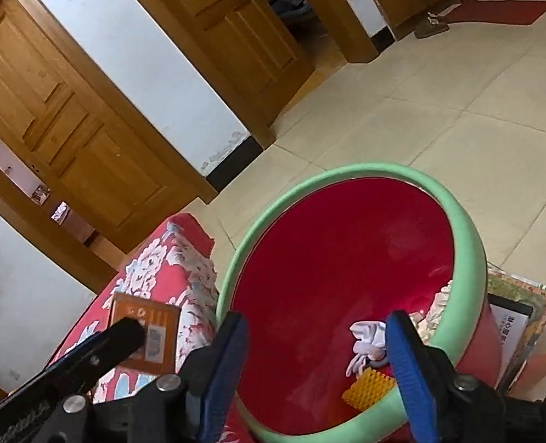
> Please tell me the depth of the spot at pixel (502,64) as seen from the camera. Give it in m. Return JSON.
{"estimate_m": 1.09}
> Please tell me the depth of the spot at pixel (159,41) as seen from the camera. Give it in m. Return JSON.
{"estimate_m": 1.47}
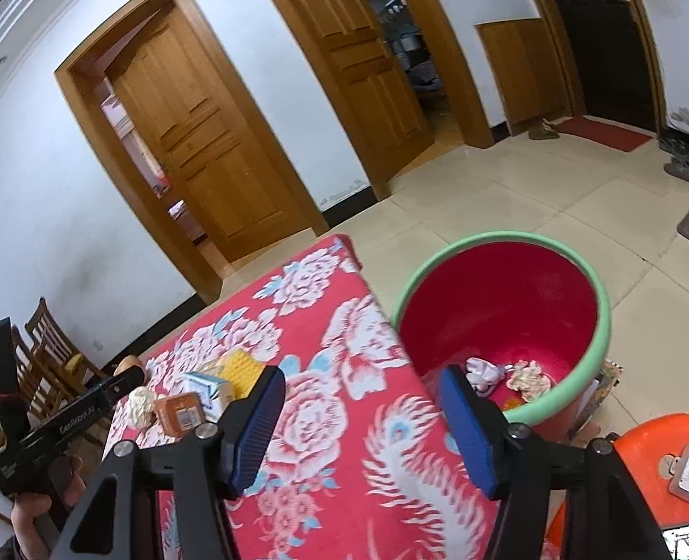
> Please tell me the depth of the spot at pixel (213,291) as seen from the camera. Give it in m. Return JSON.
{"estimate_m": 1.97}
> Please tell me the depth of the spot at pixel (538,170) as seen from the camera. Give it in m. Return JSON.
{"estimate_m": 1.38}
